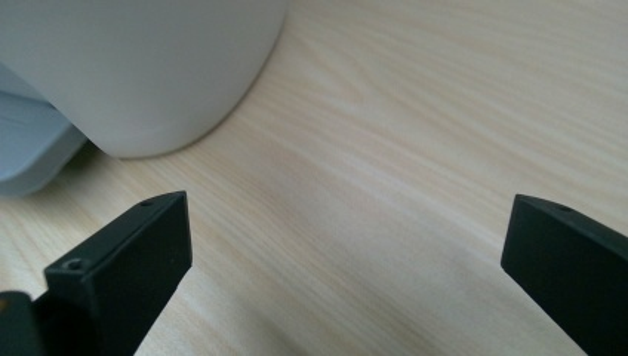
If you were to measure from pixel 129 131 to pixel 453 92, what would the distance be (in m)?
0.170

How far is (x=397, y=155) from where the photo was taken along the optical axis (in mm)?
164

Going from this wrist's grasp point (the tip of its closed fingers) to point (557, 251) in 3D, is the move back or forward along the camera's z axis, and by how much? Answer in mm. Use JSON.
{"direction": "back", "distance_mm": 41}

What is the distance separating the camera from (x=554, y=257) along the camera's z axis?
0.072 meters

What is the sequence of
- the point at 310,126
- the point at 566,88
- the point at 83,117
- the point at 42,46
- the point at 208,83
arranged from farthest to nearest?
the point at 566,88 > the point at 310,126 > the point at 208,83 > the point at 83,117 > the point at 42,46

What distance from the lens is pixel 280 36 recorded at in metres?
0.205

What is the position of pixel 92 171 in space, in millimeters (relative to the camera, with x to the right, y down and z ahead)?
(-104, -4, 152)

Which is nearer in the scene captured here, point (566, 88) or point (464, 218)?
point (464, 218)

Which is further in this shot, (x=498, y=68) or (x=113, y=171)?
(x=498, y=68)

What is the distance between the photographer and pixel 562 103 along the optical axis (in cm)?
18.5

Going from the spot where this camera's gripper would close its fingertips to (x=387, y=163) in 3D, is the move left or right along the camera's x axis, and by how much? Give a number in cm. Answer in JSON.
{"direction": "right", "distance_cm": 2.9}

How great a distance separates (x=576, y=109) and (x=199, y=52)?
0.206m

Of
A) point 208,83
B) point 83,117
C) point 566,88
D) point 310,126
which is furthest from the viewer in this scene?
point 566,88

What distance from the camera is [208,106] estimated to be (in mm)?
149

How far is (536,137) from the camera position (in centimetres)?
17.3

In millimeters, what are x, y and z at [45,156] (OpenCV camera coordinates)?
(-102, -9, 121)

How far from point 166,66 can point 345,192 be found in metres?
0.092

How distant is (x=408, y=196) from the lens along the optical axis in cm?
15.3

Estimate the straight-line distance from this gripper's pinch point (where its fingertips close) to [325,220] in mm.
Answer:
35

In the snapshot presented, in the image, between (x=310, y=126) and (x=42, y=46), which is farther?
(x=310, y=126)

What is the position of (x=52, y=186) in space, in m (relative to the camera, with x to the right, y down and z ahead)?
(-0.120, 0.003, 0.147)

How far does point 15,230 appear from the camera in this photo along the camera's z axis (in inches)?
5.35

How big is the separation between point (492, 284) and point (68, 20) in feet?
0.575

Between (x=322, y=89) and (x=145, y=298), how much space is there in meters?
0.145

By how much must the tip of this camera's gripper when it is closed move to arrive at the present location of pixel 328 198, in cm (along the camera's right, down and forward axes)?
(-0.2, 0.1, 3.9)

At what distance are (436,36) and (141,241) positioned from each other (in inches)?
8.48

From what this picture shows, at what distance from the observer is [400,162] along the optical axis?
0.162 meters
